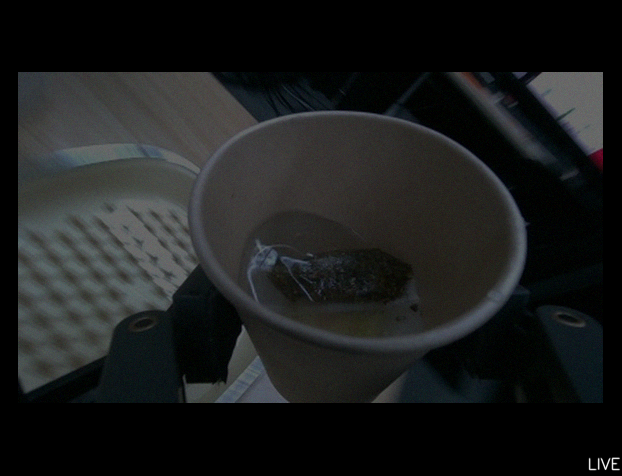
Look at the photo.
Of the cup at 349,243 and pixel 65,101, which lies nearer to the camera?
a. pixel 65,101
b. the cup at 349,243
b
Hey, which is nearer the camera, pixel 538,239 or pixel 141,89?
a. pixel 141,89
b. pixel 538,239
a
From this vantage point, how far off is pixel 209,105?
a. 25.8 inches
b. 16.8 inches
b
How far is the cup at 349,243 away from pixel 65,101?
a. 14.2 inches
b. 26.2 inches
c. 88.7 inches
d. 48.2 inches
a
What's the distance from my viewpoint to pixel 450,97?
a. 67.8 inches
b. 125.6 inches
a
